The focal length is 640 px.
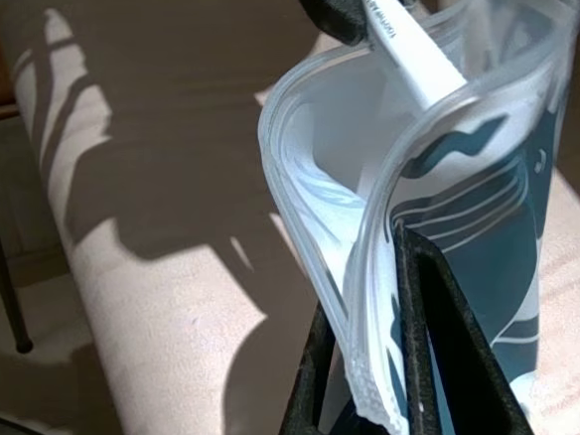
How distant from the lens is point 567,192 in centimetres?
28.8

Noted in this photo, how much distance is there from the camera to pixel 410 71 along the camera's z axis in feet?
0.403

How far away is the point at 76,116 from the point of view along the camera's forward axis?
28.7cm

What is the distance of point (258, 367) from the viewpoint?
0.220m

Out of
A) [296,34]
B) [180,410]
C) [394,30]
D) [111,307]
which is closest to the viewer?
[394,30]

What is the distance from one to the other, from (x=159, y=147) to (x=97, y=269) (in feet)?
0.195

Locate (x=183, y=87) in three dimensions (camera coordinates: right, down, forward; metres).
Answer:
(-0.048, -0.059, 0.300)

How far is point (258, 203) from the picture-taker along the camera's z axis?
26.4 cm

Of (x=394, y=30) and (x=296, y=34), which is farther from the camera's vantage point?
(x=296, y=34)

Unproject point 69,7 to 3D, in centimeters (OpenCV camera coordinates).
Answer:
(-10.7, -10.2, 32.5)

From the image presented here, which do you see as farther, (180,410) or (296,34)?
(296,34)

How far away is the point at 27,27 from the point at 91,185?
0.105 m

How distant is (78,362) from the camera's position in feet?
3.355

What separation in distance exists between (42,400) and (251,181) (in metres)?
0.848

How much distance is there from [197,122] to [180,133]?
10 mm

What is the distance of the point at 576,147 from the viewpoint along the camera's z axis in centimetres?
30.7

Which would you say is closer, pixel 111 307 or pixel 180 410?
pixel 180 410

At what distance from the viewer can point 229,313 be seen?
0.232 meters

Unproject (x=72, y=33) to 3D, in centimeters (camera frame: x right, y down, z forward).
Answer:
(-10.3, -8.7, 31.5)

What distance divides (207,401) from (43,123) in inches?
6.05

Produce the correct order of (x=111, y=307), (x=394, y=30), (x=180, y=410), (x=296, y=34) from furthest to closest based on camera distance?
(x=296, y=34) → (x=111, y=307) → (x=180, y=410) → (x=394, y=30)

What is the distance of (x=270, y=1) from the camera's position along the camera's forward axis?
34.6 cm

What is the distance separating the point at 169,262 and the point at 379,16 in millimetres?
140
